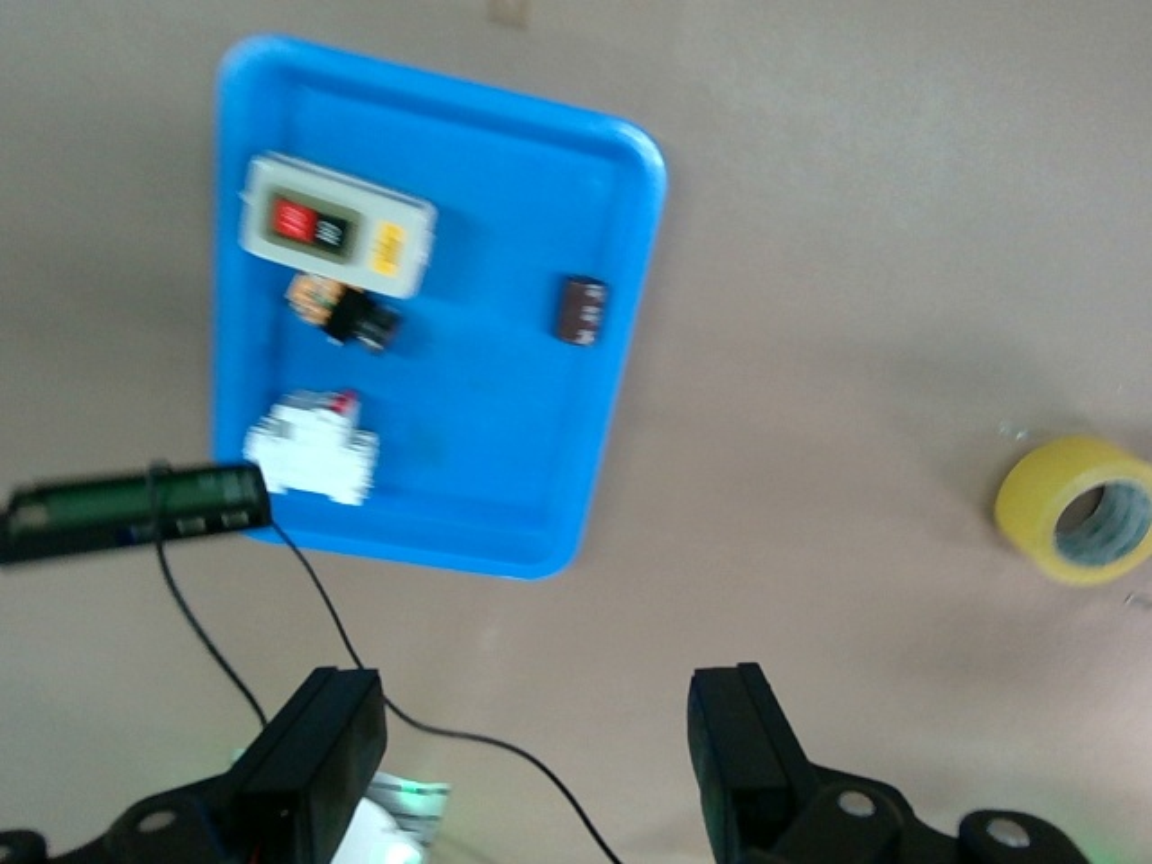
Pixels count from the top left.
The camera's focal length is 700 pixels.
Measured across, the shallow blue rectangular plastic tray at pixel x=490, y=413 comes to twenty-six centimetres.
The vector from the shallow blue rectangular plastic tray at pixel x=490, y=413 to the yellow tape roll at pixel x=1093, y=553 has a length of forty-nine centimetres.
